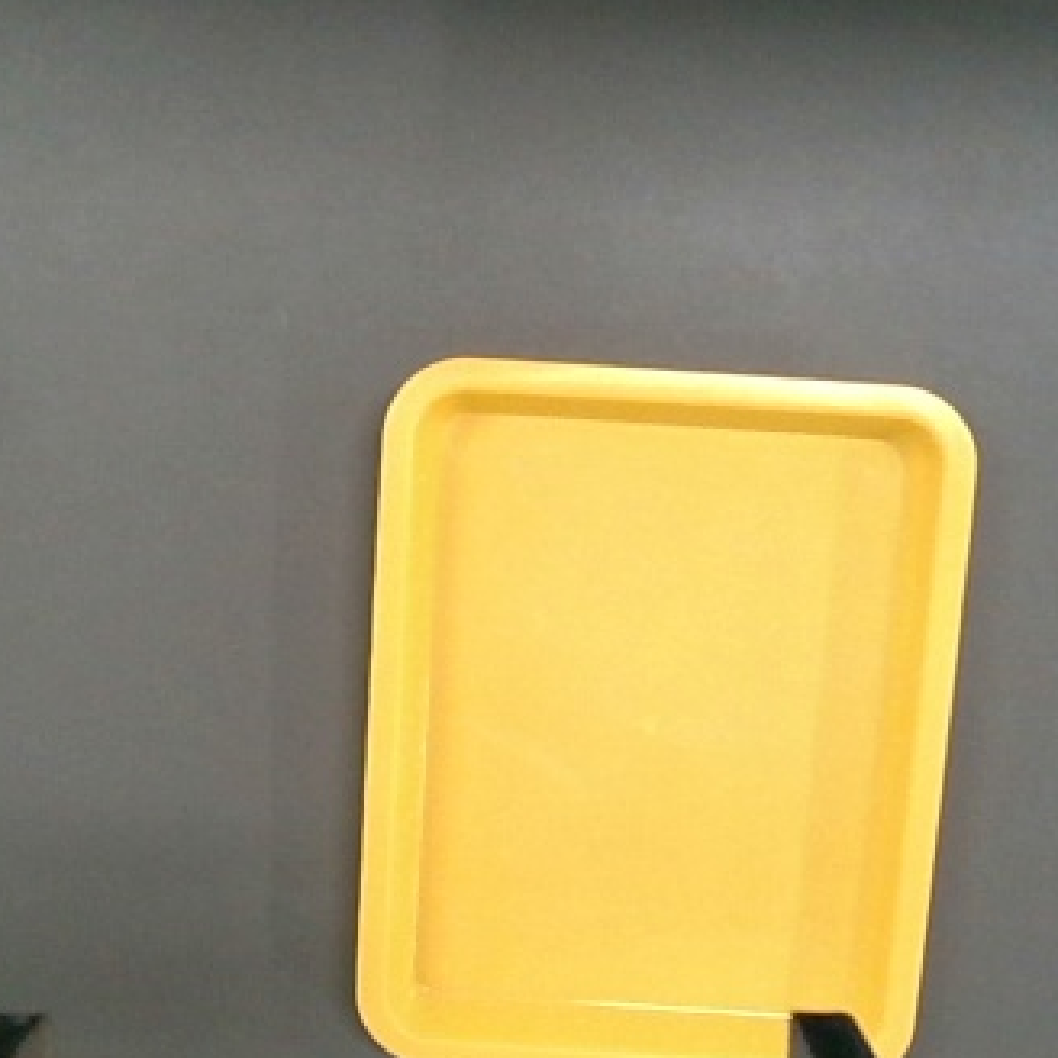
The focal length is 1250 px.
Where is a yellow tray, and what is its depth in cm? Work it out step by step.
Position in the image: (675, 588)
Edge pixels: (372, 706), (944, 745)
Span in the image = sqrt((944 - 372)**2 + (745 - 706)**2) = 573 px
Real span ~ 26.2 cm
Distance from the camera = focal length * real span / span in the image = 1250 * 26.2 / 573 = 57.2 cm
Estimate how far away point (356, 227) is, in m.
0.57
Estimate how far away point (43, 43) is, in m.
0.57
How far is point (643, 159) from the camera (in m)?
0.56
